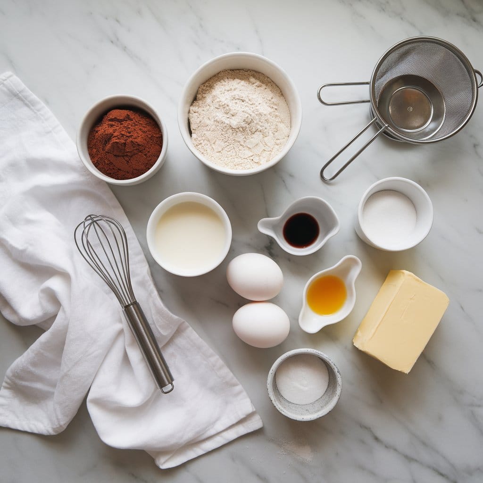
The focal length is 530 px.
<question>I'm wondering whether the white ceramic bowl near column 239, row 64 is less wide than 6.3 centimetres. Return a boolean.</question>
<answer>false</answer>
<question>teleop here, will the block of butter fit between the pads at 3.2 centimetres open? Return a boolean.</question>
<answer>false</answer>
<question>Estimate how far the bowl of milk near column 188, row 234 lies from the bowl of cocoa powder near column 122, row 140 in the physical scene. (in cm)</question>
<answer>11.7</answer>
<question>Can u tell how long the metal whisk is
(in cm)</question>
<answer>21.1</answer>
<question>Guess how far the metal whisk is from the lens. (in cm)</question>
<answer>58.5</answer>
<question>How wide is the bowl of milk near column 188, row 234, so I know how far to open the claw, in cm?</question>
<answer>9.0</answer>
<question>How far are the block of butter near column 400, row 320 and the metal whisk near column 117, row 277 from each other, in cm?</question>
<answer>31.0</answer>
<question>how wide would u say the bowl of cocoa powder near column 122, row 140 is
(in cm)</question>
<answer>9.3</answer>
